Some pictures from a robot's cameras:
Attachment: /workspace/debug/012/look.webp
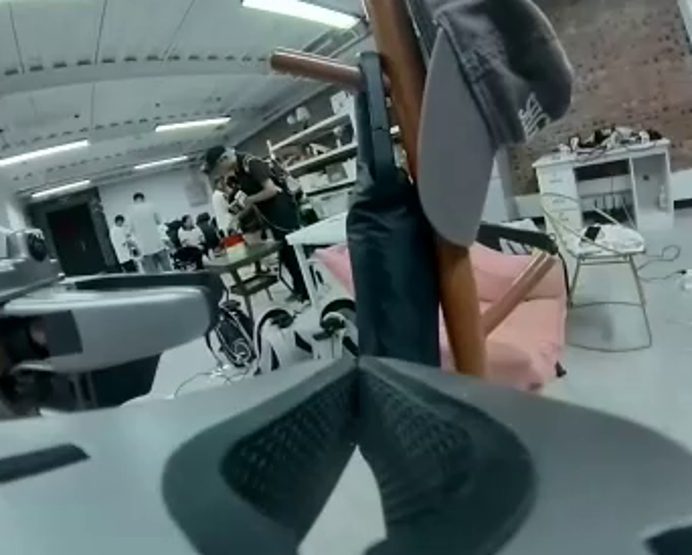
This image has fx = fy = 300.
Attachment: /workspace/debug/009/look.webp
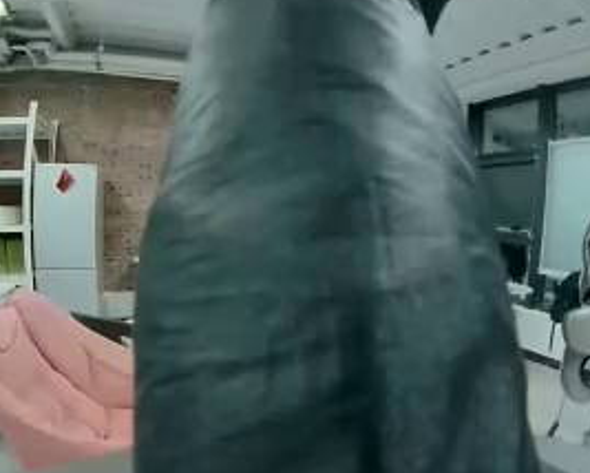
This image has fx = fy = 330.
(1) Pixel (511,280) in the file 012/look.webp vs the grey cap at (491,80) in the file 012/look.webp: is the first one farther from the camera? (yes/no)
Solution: yes
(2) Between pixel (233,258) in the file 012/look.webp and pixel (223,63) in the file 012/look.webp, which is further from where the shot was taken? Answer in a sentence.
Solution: I'd go with pixel (223,63) in the file 012/look.webp.
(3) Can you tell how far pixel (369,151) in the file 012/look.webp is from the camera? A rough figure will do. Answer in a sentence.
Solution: I'd estimate 19 cm.
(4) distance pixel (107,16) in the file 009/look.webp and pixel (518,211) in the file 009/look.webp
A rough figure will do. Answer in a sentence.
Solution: The distance is about 426 cm.
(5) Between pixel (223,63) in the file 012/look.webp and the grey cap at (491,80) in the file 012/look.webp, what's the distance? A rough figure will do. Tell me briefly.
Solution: Straight line: 399 cm.
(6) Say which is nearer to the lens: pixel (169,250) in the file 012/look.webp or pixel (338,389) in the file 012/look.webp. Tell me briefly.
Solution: Should be pixel (338,389) in the file 012/look.webp.
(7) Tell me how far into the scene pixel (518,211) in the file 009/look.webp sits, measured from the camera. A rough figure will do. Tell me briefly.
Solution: Depth: 292 cm.
